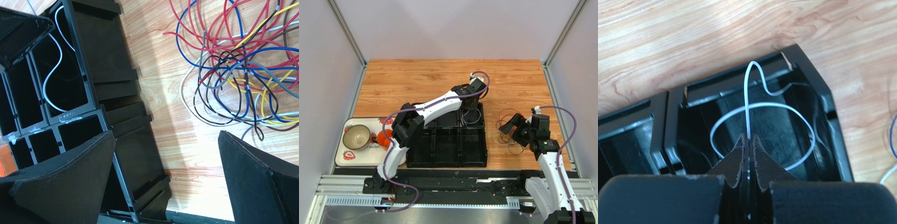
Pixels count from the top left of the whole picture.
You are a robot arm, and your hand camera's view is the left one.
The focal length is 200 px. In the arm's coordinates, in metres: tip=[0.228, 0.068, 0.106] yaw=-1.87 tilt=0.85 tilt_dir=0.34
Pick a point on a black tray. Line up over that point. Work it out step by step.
Black tray: at (124, 88)
Going straight down, the gripper lands at: (213, 110)
Offset right in the picture ≈ -0.108 m
Offset up in the picture ≈ 0.021 m
Picture right, in the arm's axes = (cos(yaw), sin(yaw)) = (cos(-1.87), sin(-1.87)) = (-0.295, -0.956)
Picture up, in the arm's axes = (-sin(yaw), cos(yaw)) = (0.956, -0.295)
Move = offset right * picture right + offset up * picture up = -0.108 * (-0.295, -0.956) + 0.021 * (0.956, -0.295) = (0.052, 0.097) m
Goal = tip + move = (0.228, 0.068) + (0.052, 0.097) = (0.280, 0.165) m
Distance to move = sqrt(0.052^2 + 0.097^2) = 0.110 m
Lined up before the move (within 0.02 m)? 0.110 >= 0.02, so no
